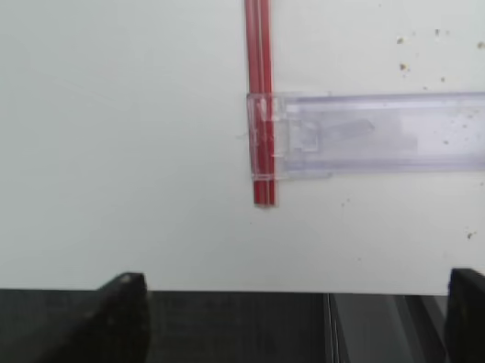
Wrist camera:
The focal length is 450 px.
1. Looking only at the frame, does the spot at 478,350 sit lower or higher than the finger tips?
lower
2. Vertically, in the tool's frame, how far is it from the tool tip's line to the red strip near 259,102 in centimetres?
up 3.7
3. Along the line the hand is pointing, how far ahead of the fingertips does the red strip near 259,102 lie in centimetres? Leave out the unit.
10.2
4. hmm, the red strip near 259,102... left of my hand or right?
left
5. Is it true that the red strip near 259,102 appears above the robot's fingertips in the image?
yes
